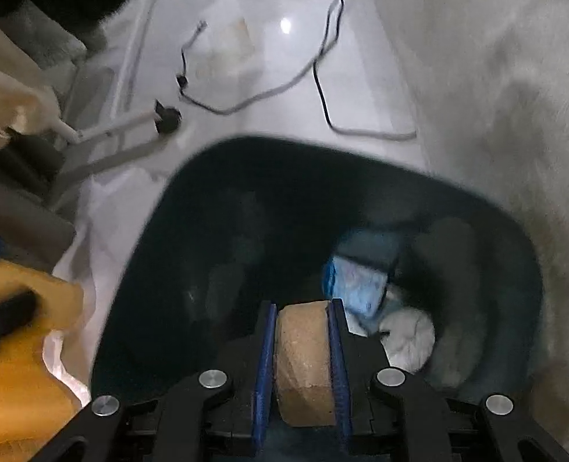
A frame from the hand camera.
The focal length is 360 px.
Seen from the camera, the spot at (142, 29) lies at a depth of 74.8 cm.
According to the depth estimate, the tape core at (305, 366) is 9.8 cm from the camera.
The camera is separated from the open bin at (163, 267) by 22.3 cm.
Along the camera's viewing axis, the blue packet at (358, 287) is 40.0 cm out.
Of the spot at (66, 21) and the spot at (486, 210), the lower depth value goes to the spot at (486, 210).
